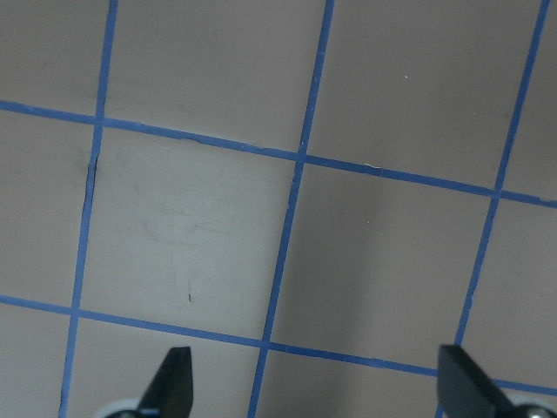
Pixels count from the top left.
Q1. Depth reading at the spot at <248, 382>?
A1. The spot at <248, 382> sits about 51.4 cm away.

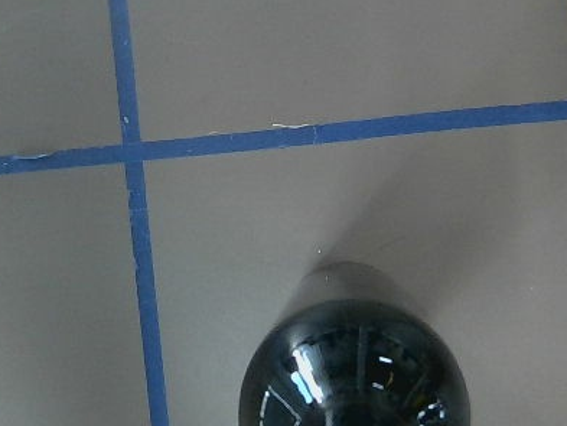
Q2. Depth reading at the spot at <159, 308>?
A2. The spot at <159, 308> sits about 36.4 cm away.

